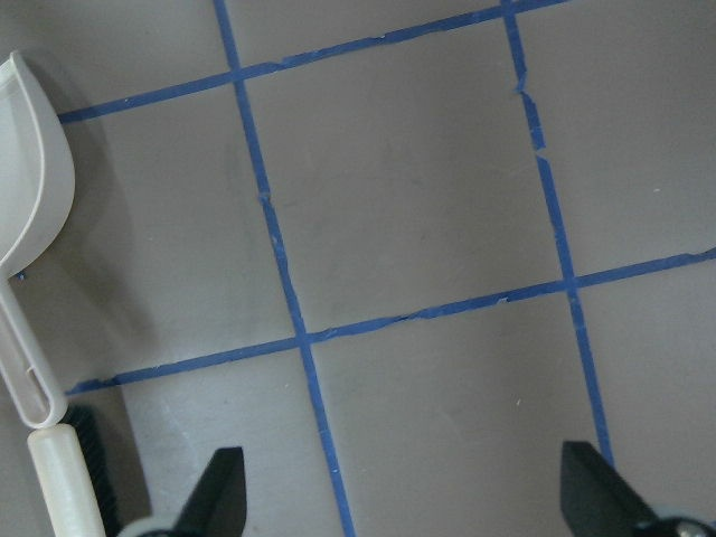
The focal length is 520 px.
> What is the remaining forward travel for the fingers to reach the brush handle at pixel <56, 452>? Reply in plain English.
For the fingertips to be even with the brush handle at pixel <56, 452>, the arm must advance 25.2 centimeters.
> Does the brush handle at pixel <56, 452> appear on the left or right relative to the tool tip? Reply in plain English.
Relative to the end effector, the brush handle at pixel <56, 452> falls on the left.
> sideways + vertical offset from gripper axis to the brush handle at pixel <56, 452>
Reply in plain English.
In gripper coordinates, pointing the fingers straight at the brush handle at pixel <56, 452> calls for a shift of 26.2 centimeters to the left and 12.2 centimeters down.
